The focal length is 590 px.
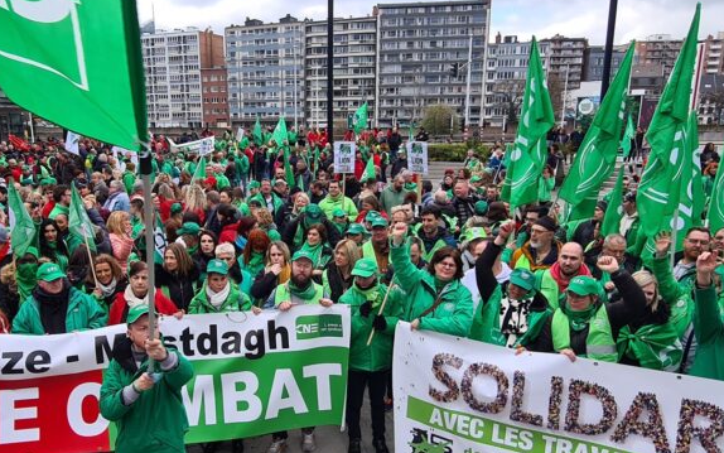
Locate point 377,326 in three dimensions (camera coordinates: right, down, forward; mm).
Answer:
(115, 846, 4994)

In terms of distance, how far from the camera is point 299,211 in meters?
8.84

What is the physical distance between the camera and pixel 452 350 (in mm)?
4593

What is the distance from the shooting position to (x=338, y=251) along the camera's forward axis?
5.87 metres

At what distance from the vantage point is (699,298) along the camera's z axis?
165 inches

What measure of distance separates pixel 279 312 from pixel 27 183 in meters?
12.8

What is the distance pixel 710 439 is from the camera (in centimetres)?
392

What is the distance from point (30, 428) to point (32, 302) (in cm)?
102

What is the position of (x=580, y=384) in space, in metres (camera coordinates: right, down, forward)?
(1.48, 1.09, 4.18)

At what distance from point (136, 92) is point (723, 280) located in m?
5.20

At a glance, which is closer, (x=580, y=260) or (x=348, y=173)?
(x=580, y=260)

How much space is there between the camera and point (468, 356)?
178 inches

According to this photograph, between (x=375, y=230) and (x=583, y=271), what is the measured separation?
213cm

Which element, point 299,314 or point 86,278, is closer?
point 299,314

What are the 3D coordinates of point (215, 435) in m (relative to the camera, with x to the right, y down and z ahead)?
(-1.26, 1.78, 4.87)

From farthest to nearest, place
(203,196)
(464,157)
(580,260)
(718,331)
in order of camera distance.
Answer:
(464,157) > (203,196) > (580,260) > (718,331)

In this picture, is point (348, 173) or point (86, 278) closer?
point (86, 278)

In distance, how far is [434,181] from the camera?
23.9 m

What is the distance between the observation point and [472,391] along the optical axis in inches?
176

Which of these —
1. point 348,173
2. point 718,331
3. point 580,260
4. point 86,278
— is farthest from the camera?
point 348,173

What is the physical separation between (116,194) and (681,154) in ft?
28.2

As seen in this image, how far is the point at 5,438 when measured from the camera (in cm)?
442

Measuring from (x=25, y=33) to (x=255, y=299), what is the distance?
373cm
